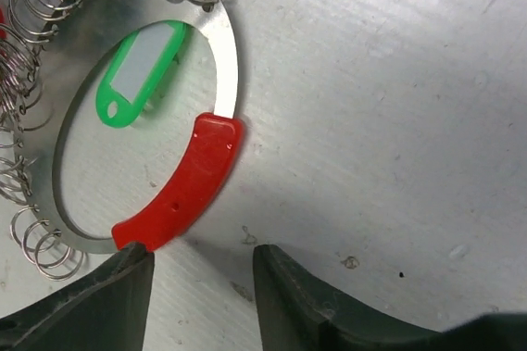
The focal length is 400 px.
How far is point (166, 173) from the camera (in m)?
0.160
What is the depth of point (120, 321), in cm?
10.2
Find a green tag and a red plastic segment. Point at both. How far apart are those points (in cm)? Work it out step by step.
Green tag: pixel (148, 48), depth ≈ 14.2 cm
Red plastic segment: pixel (181, 201), depth ≈ 15.3 cm
Gap in the image plane ≈ 5.5 cm
Depth gap = 15.3 - 14.2 = 1.1 cm
Total distance = √(gap in the image plane² + depth gap²) = √(5.5² + 1.1²) = 5.6 cm
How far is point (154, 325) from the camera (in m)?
0.189
